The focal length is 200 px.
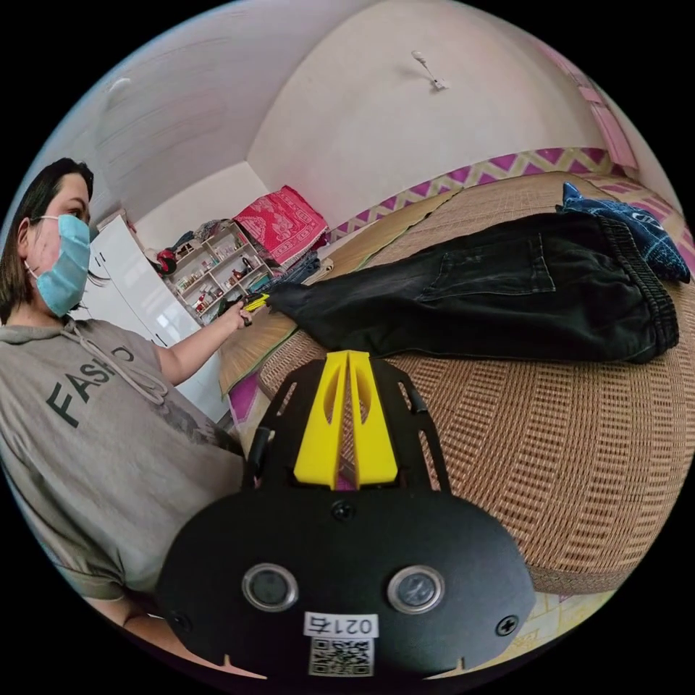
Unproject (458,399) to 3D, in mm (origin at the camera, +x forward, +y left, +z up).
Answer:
(205, -119, -52)

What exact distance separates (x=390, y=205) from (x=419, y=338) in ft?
8.006

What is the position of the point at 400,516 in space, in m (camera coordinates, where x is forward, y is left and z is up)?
(0.043, -0.013, -0.043)

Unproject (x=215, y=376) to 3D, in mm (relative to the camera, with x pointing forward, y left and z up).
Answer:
(2300, 1743, -305)

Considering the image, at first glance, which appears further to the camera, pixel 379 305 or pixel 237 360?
pixel 237 360

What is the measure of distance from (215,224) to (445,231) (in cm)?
322.6

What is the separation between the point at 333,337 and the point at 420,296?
19.1 centimetres

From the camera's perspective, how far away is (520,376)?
17.6 centimetres

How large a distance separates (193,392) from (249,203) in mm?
3144

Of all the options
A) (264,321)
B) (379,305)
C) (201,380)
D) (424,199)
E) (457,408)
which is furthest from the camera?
(201,380)

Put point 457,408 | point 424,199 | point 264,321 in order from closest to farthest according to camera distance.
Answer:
point 457,408 < point 264,321 < point 424,199

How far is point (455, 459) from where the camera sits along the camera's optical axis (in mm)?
163

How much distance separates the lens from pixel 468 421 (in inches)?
7.17

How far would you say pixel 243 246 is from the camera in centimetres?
265.1

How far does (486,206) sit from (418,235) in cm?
37.2

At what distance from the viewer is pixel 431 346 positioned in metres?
0.267

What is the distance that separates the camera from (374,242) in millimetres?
1075

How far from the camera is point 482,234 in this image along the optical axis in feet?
1.096

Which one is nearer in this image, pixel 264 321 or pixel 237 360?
pixel 237 360

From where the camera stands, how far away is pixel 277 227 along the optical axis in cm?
259.4

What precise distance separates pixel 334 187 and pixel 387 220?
1.313 metres

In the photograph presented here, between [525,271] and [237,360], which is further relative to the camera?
[237,360]

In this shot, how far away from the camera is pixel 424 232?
2.513 ft
